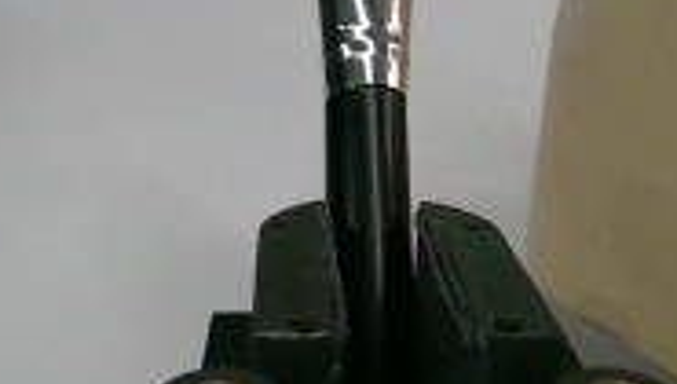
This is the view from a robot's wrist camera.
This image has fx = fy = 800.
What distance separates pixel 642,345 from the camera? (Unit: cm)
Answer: 18.7 cm
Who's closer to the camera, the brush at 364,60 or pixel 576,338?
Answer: The brush at 364,60
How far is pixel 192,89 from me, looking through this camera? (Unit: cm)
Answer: 30.4 cm
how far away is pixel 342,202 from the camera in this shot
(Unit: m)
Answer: 0.092 m
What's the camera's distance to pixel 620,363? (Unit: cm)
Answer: 19.6 cm
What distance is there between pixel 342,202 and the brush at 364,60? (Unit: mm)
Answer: 17 mm
